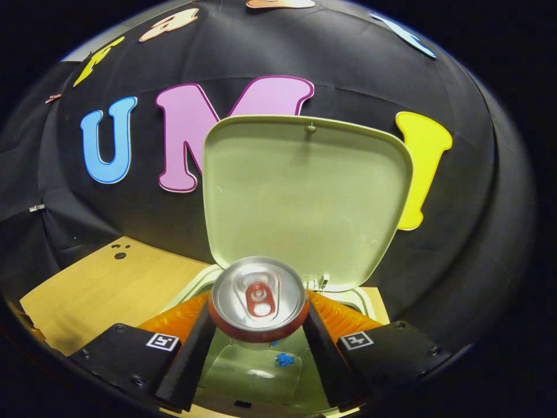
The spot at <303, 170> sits 15.5 centimeters from the camera.
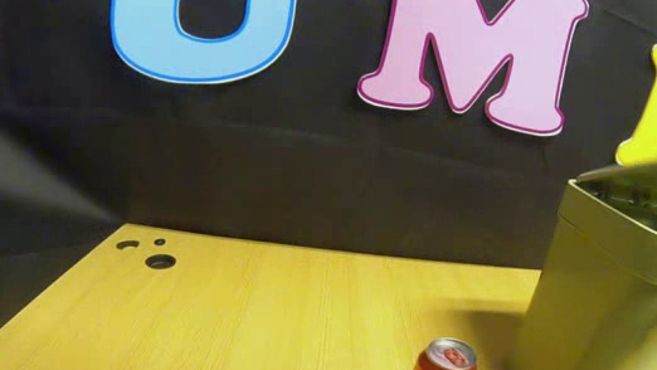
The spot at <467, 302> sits 64.6 centimeters from the camera.
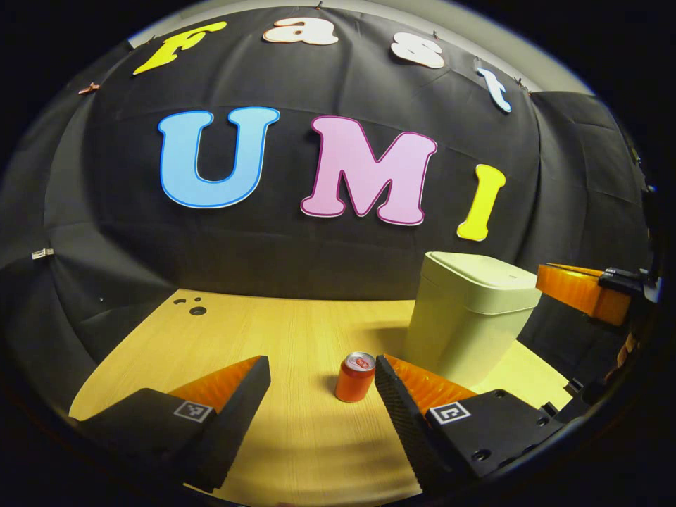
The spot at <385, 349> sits 52.1 centimeters from the camera.
